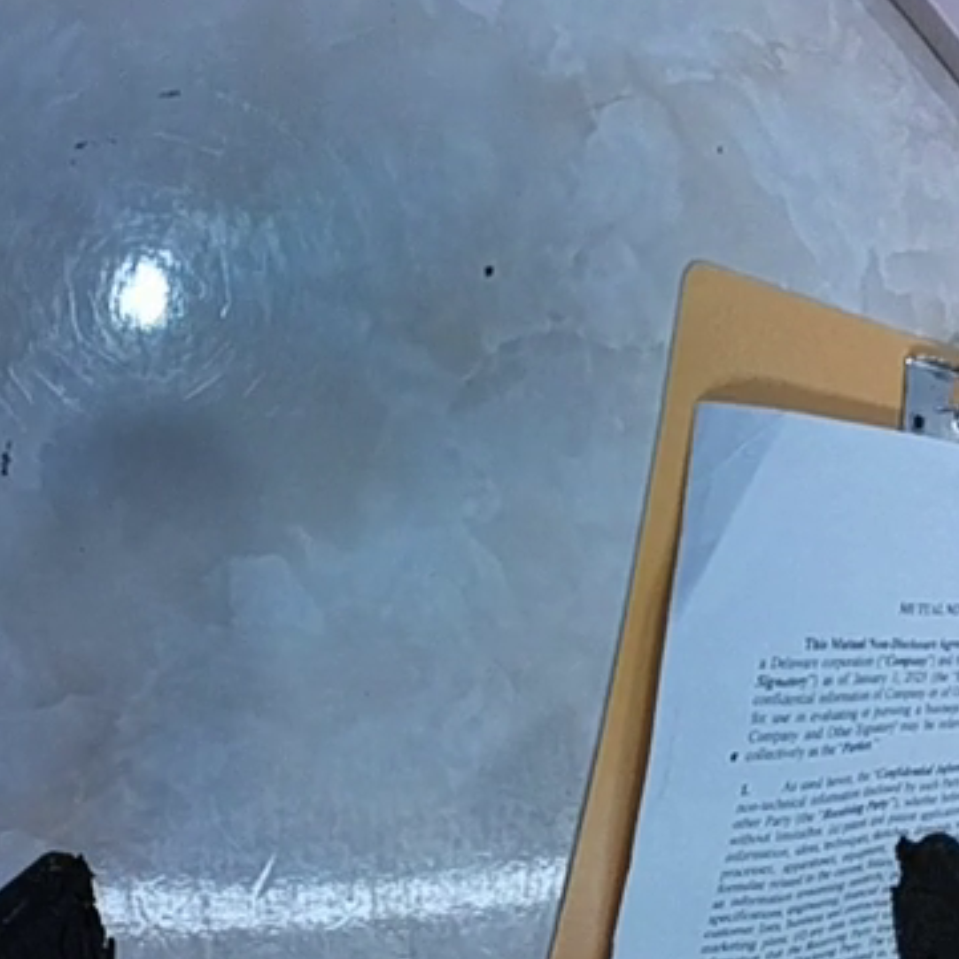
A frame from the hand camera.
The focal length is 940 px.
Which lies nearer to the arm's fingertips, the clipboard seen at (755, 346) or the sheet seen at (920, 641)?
The clipboard.

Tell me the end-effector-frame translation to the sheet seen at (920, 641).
Right 4.4 inches, then down 2.2 inches, then forward 4.4 inches.

